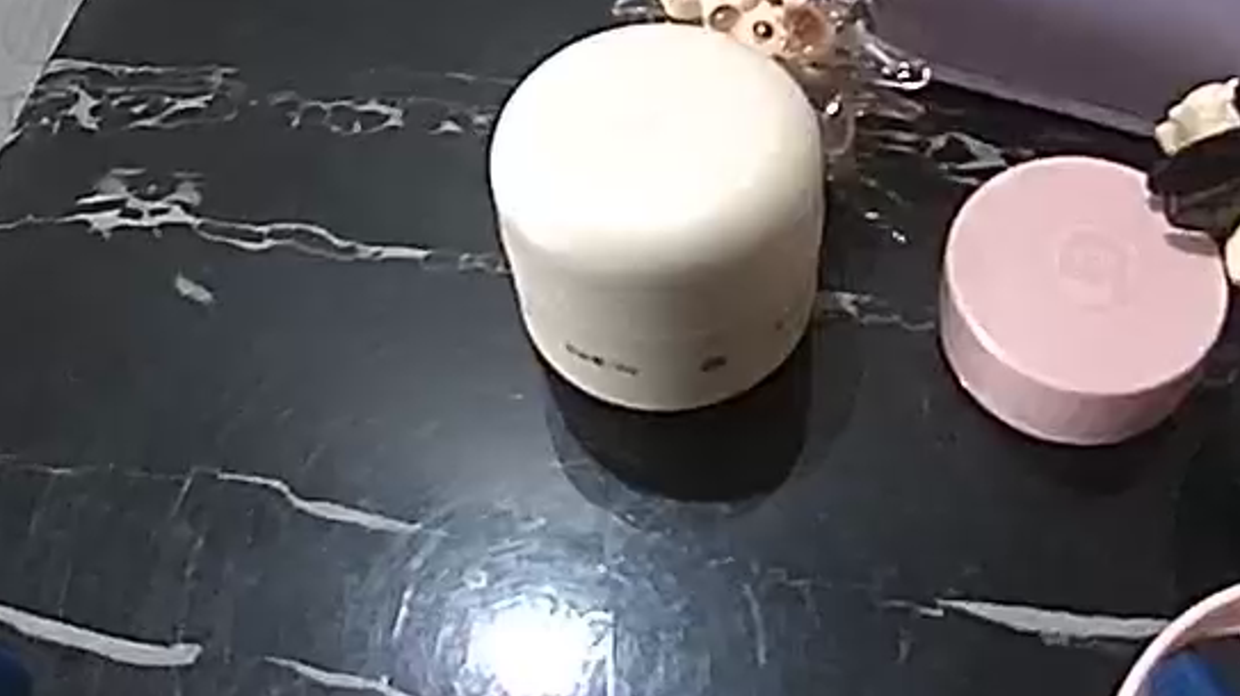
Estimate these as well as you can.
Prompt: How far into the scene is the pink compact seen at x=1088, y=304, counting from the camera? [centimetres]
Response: 22.3

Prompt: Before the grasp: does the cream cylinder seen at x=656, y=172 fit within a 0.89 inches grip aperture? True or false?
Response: false

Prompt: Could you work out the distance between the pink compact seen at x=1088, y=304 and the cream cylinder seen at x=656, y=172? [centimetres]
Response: 7.6

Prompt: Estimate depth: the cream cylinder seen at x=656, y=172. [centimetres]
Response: 21.5

